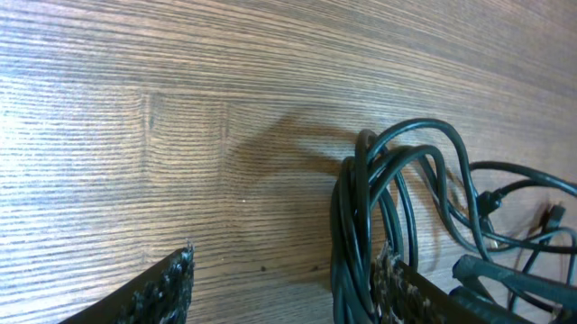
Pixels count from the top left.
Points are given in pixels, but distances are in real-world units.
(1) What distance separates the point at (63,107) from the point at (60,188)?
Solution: Measured in 3D, the distance from the point at (63,107) to the point at (60,188) is 34 mm.
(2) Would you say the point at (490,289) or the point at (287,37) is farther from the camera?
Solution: Measured from the camera, the farther of the point at (490,289) and the point at (287,37) is the point at (490,289).
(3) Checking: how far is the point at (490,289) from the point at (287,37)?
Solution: The direct distance between the point at (490,289) and the point at (287,37) works out to 294 mm.
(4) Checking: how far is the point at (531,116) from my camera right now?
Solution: The range from the camera to the point at (531,116) is 285 mm.
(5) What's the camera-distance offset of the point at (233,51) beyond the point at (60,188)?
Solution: The depth of the point at (233,51) exceeds that of the point at (60,188) by 28 mm.
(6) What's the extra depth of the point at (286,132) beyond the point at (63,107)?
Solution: The depth of the point at (286,132) minus the depth of the point at (63,107) comes out to 47 mm.
